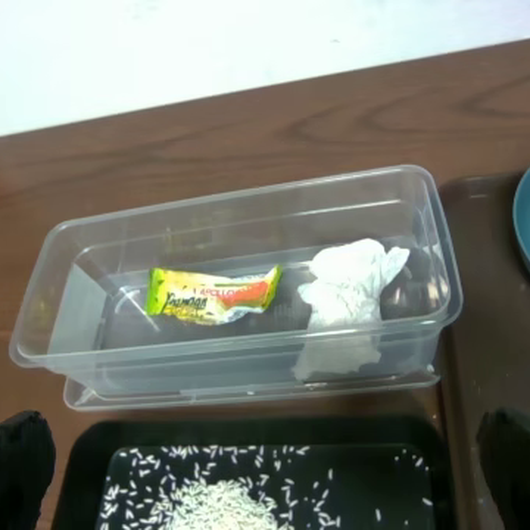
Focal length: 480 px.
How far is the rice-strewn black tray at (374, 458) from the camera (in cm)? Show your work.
Physical size ≈ 28.0 cm
Opposite edges: (66, 478), (450, 472)
Size in pixels = √((450 − 66)² + (478 − 472)²) = 384 px
Depth = focal length × physical size ÷ size in pixels = 480 × 28.0 ÷ 384 = 35.0 cm
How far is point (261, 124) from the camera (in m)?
0.587
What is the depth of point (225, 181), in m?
0.544
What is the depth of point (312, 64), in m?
0.600
